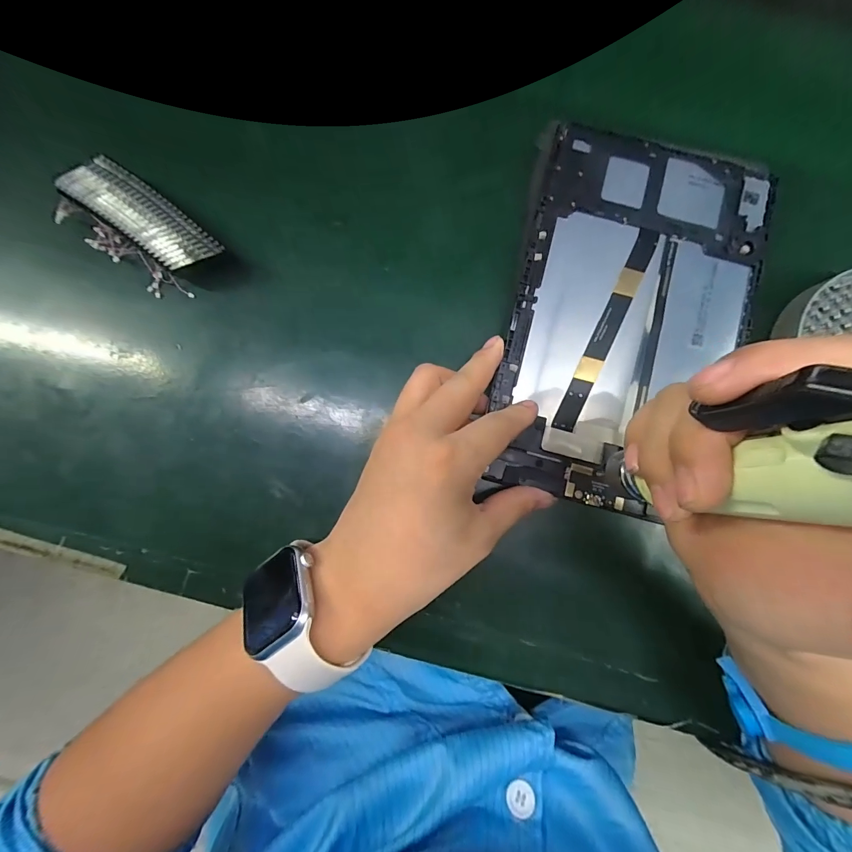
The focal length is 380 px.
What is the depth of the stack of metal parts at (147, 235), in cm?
23.9
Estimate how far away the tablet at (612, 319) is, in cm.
24.3
